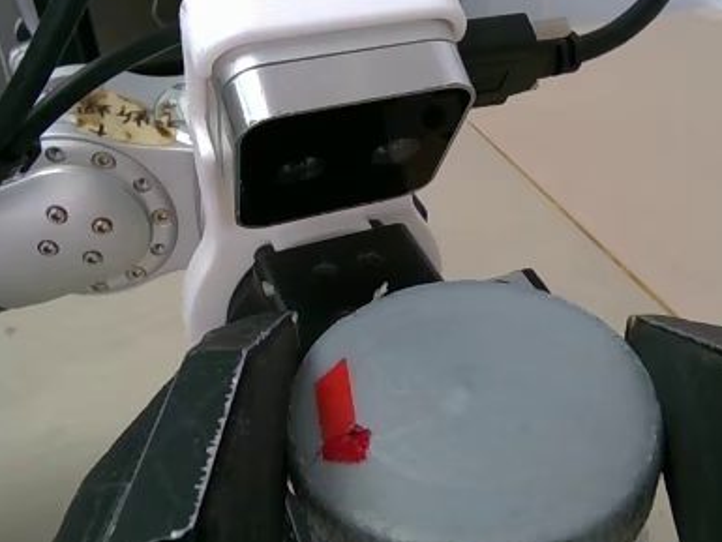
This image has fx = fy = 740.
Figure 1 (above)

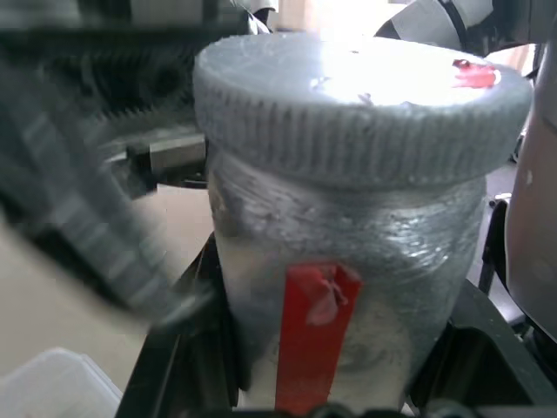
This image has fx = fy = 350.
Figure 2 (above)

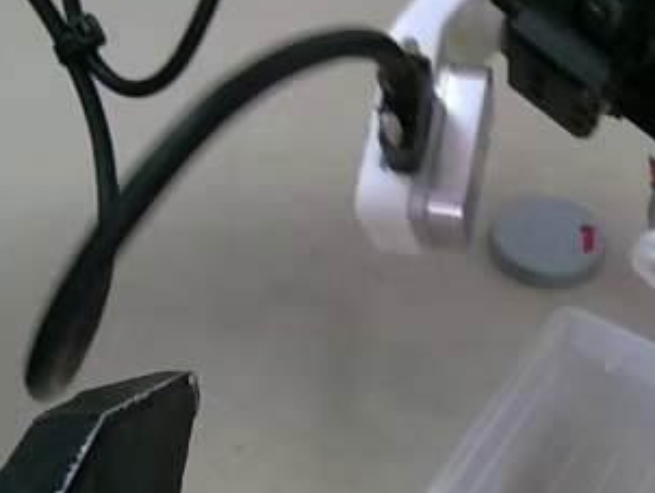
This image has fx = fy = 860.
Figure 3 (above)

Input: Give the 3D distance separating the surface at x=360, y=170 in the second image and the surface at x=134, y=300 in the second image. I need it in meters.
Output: Approx. 0.053 meters
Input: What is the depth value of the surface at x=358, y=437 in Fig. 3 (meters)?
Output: Approx. 0.304 meters
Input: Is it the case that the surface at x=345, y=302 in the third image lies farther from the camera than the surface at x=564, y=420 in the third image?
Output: Yes
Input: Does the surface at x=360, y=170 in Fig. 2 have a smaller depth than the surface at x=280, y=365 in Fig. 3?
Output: Yes
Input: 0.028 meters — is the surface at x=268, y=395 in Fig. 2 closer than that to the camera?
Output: No
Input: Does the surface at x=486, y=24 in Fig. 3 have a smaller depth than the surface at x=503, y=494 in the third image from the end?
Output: No
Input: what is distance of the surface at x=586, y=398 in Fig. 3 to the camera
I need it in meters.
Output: Approx. 0.310 meters
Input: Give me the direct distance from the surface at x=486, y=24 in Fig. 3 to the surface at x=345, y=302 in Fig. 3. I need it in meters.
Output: Approx. 0.161 meters
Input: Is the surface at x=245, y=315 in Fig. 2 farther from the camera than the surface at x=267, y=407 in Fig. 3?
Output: No
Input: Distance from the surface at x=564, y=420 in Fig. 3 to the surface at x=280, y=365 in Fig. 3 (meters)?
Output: Approx. 0.108 meters
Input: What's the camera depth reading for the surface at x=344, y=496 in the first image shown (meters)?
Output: Approx. 0.082 meters
